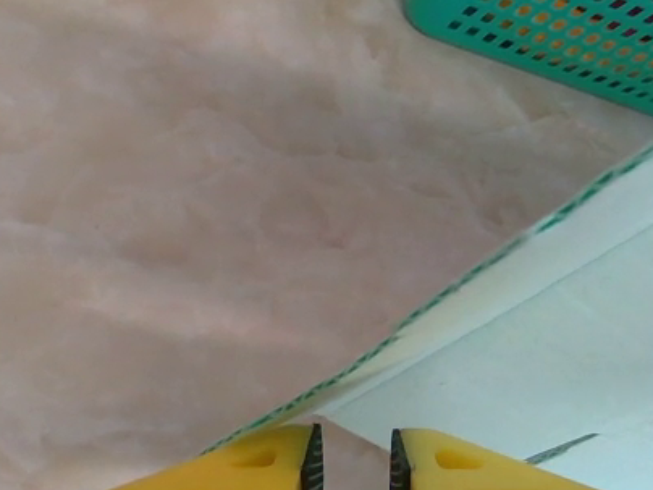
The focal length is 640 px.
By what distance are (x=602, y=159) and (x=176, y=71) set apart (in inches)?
9.19

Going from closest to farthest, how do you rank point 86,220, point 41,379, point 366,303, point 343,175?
point 41,379 < point 86,220 < point 366,303 < point 343,175

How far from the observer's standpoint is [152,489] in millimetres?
72

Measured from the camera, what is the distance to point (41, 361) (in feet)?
0.657

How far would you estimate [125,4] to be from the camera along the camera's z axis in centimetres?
26.6

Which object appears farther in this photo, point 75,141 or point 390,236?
point 390,236

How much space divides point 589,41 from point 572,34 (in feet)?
0.033

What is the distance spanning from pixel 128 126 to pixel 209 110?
0.034m

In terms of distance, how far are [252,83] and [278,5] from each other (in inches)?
2.01

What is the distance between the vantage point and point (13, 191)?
21.7 centimetres

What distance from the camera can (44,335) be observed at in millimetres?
203

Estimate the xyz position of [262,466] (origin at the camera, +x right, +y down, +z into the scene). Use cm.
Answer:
(-0.8, 2.7, 7.9)

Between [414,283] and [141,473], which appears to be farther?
[414,283]

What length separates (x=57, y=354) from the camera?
20.3cm

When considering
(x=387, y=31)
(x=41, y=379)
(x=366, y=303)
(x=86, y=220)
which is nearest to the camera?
(x=41, y=379)

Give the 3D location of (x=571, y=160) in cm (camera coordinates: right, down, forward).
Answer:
(13.2, -4.5, 33.6)

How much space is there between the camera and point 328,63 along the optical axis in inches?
11.68

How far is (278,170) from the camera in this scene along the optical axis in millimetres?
262

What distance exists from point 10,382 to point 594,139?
1.012 feet

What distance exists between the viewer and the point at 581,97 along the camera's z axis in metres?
0.364

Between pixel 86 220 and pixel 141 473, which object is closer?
pixel 141 473

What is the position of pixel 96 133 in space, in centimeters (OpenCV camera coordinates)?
(-8.5, -4.1, 23.8)

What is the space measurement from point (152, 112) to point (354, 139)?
0.288 feet
